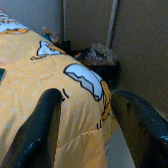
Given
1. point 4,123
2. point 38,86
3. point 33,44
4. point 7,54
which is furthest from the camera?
point 33,44

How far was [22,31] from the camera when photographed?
0.58 m

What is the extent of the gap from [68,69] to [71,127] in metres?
0.15

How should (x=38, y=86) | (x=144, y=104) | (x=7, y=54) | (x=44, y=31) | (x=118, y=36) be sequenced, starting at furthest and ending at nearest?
1. (x=44, y=31)
2. (x=118, y=36)
3. (x=7, y=54)
4. (x=38, y=86)
5. (x=144, y=104)

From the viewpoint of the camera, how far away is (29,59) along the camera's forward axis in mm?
389

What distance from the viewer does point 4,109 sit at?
26.4 cm

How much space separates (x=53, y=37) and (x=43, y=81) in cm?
103.3

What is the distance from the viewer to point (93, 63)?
3.327 ft

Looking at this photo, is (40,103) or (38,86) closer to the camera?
(40,103)

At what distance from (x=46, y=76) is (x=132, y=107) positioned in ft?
0.97

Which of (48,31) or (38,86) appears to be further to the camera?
(48,31)

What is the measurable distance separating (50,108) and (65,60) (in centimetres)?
35.5

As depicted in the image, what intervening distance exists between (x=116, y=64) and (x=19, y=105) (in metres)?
0.89

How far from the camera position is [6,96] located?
28.1 centimetres

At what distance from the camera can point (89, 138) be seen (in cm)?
36.6

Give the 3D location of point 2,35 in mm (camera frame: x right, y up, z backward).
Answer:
(-309, 185, -522)

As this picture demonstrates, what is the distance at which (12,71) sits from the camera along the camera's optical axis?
337 mm

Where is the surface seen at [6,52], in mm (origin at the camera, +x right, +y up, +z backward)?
(-230, 94, -409)

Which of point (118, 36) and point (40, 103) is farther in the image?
point (118, 36)

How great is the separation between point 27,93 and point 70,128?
0.12m

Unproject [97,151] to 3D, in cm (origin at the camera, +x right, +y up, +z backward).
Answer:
(3.5, -18.2, -38.7)

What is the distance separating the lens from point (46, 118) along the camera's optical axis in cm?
6.5

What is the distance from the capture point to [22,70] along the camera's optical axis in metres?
0.35
